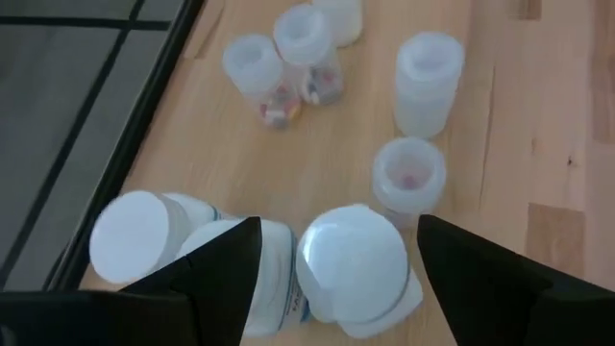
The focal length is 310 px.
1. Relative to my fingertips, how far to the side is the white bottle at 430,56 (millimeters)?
Estimate: 50 millimeters to the right.
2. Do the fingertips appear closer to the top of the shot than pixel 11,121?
No.
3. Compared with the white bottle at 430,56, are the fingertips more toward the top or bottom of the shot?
The fingertips are nearer the bottom of the shot than the white bottle at 430,56.
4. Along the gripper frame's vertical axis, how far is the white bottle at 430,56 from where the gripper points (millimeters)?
You'd move 59 millimeters up.
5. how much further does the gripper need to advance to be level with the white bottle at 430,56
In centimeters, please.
Something like 7 centimeters.
